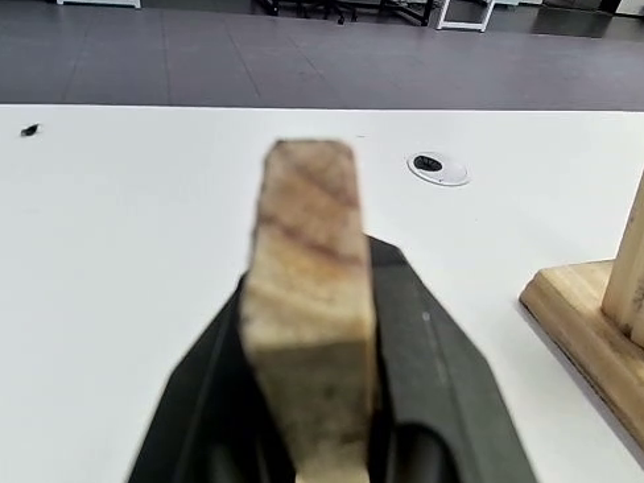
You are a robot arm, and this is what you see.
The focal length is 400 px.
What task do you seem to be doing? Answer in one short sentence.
I seem to be moving a wooden piece held in my gripper over a white table.
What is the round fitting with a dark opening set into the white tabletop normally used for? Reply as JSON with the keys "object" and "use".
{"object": "cable grommet", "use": "passing cables through the tabletop"}
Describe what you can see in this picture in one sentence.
A blurry wooden piece is held close to the camera by a dark gripper over a white table, with part of a wooden stand on the right and a grey tiled floor beyond.
From where this photo was taken, how far away is the point seen at (312, 284)? Reply in plain English.
Somewhere near 5.8cm.
